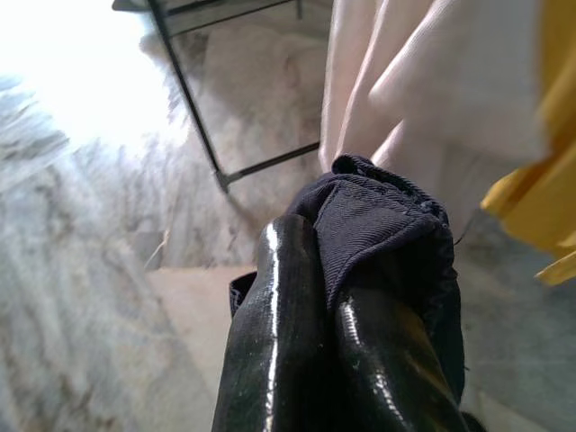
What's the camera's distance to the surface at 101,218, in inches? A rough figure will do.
Roughly 35 inches.
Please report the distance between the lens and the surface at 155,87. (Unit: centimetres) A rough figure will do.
Its depth is about 112 centimetres.
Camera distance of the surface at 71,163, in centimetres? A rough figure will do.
That's 98 centimetres.
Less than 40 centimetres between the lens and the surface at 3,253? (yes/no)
no
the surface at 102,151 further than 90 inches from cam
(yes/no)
no
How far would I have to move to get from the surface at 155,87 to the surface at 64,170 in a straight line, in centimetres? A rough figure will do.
36 centimetres
